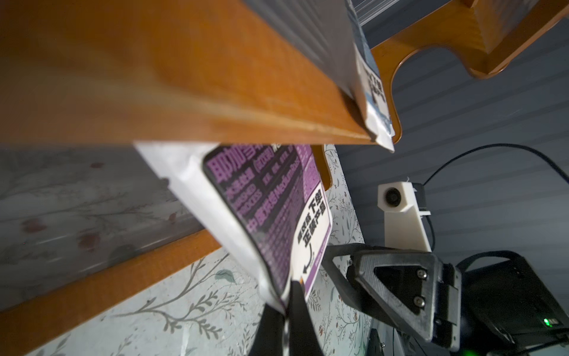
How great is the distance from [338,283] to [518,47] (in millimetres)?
309

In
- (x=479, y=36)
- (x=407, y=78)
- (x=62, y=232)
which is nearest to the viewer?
(x=62, y=232)

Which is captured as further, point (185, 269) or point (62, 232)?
point (185, 269)

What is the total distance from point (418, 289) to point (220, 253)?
17.6 cm

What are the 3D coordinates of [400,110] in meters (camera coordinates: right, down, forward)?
(0.329, -0.178, 0.563)

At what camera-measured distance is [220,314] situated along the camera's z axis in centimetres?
18.2

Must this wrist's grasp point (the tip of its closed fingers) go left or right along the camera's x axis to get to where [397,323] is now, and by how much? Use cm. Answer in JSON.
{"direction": "right", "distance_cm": 8.8}

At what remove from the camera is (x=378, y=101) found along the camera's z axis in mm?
119

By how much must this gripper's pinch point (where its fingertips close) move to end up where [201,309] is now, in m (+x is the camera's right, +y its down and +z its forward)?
(-0.070, 0.054, 0.074)

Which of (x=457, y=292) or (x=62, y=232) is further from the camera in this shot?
(x=457, y=292)

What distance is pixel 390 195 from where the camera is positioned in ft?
0.72

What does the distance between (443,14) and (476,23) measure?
0.134 feet

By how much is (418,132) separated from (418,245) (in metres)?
0.47

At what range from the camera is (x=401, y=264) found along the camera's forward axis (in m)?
0.16

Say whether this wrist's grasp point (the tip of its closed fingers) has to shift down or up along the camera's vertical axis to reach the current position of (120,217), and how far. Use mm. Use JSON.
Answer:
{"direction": "up", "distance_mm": 25}

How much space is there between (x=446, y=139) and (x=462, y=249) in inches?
11.10

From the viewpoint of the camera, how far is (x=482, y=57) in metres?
0.26

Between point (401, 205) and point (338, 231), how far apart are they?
26.6 centimetres

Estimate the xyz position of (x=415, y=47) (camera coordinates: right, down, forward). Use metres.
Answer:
(0.190, -0.177, 0.289)

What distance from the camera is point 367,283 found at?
14.7 cm

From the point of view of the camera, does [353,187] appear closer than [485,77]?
No

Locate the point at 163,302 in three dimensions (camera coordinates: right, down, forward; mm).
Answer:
(-90, 87, 149)

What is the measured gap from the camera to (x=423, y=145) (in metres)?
0.55

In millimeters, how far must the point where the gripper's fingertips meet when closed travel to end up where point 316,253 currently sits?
36

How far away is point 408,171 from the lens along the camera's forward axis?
575 mm

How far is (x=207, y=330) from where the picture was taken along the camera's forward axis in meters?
0.17

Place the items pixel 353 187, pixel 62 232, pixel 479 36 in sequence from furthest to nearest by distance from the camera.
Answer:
pixel 353 187 → pixel 479 36 → pixel 62 232
